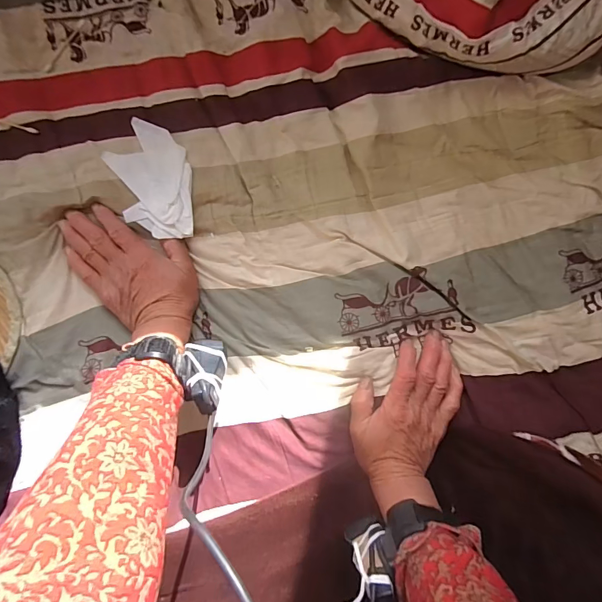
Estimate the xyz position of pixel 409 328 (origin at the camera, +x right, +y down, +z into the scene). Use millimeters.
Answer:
(126, 29, 473)

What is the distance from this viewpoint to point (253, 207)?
17.63 inches

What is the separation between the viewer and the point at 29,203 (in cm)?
42.1

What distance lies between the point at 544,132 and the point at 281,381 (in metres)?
0.43

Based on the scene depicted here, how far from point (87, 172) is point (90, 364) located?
0.22m

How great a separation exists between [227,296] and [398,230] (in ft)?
0.69

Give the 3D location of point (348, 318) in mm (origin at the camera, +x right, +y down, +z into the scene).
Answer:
(53, 18, 457)

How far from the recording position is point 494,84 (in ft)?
1.49

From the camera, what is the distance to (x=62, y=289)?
443mm

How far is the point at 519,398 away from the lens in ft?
1.55

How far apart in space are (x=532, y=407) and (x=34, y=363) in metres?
0.56

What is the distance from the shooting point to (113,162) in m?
0.42

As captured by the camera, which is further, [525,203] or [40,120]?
[525,203]

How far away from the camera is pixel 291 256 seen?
1.490 feet

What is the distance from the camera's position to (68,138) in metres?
0.42

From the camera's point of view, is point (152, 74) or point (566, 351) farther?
point (566, 351)

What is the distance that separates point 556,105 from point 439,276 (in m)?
0.25

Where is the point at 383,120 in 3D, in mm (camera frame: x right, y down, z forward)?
(93, -208, 439)

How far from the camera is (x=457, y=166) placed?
1.503 feet

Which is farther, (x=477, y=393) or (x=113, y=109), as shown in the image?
(x=477, y=393)

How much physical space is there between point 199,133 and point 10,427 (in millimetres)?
380
